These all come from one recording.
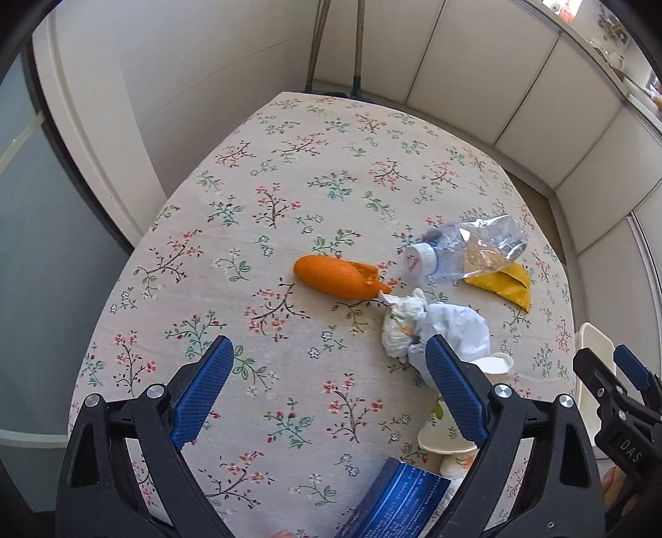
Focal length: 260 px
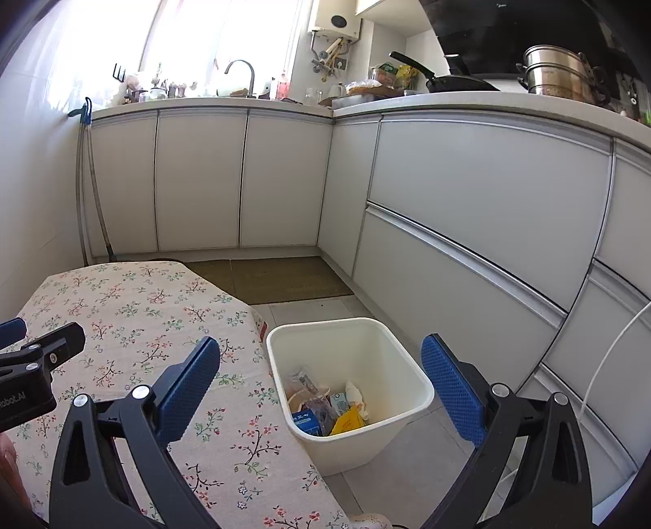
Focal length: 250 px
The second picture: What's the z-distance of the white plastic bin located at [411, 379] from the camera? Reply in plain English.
Seen from the camera, the white plastic bin located at [411, 379] lies at a depth of 36.4 centimetres.
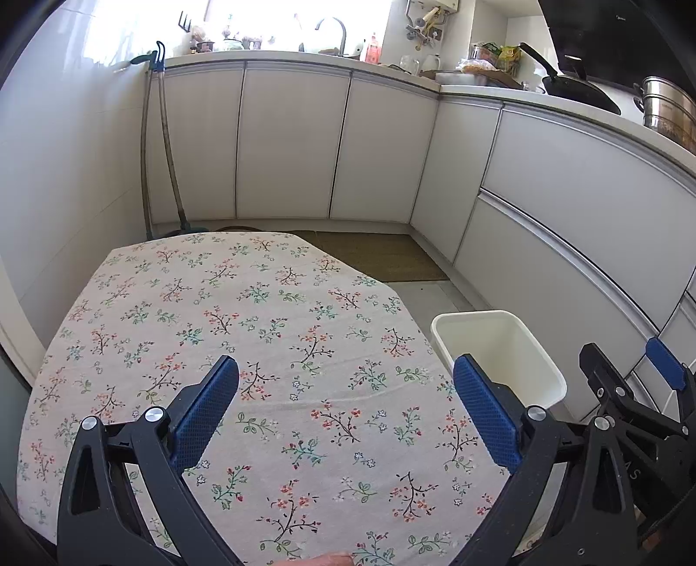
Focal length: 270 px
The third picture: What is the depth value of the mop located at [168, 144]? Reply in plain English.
The z-distance from the camera to the mop located at [168, 144] is 61.2 centimetres.
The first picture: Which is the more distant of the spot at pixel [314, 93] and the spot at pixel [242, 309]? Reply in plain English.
Between the spot at pixel [314, 93] and the spot at pixel [242, 309], the one lying at greater depth is the spot at pixel [314, 93].
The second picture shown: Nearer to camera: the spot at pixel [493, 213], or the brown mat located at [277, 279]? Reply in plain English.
Between the spot at pixel [493, 213] and the brown mat located at [277, 279], the one closer to the camera is the spot at pixel [493, 213].
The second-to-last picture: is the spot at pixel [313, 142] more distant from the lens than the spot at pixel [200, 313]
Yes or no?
Yes
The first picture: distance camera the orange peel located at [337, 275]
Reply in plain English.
Looking through the camera, the orange peel located at [337, 275] is about 21.5 centimetres away.
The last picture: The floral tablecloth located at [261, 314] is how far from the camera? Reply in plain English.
The floral tablecloth located at [261, 314] appears at a camera distance of 37.7 centimetres.
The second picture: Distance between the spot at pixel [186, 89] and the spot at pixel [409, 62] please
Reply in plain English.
A straight line from the spot at pixel [186, 89] to the spot at pixel [409, 62] would be 137.6 centimetres long.
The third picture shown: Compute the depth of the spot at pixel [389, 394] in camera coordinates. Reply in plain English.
The distance from the camera to the spot at pixel [389, 394] is 30.0 centimetres.
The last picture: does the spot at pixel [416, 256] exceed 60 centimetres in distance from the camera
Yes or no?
Yes
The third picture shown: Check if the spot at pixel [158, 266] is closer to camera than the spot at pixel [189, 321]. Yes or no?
No
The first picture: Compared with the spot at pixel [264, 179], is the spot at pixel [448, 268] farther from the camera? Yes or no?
No
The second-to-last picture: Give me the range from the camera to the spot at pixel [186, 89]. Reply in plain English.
The spot at pixel [186, 89] has a depth from the camera of 113.6 centimetres.
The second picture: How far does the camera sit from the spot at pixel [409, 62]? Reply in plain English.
Measured from the camera, the spot at pixel [409, 62] is 56.7 centimetres away.
